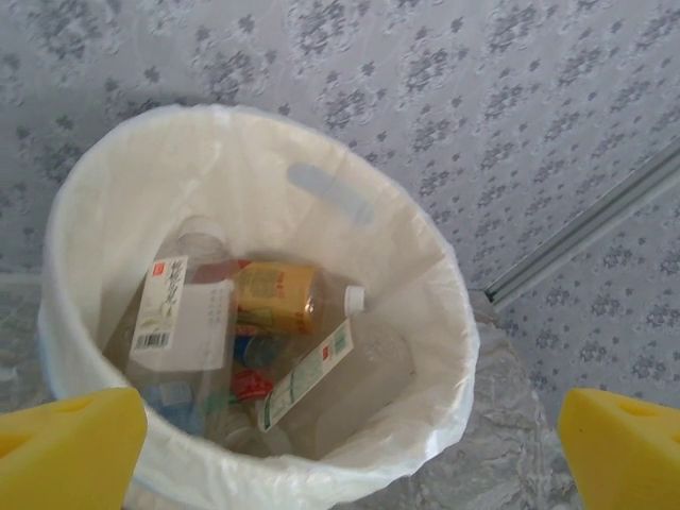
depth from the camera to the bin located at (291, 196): 38.6 centimeters
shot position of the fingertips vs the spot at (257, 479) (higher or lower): higher
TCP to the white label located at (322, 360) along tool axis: 18.4 centimeters
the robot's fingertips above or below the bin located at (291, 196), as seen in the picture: below
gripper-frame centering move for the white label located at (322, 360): 2.1 centimeters to the left, 13.8 centimeters down
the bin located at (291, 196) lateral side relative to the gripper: left
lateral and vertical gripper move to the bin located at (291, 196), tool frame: 5.4 centimeters to the left, 4.5 centimeters down
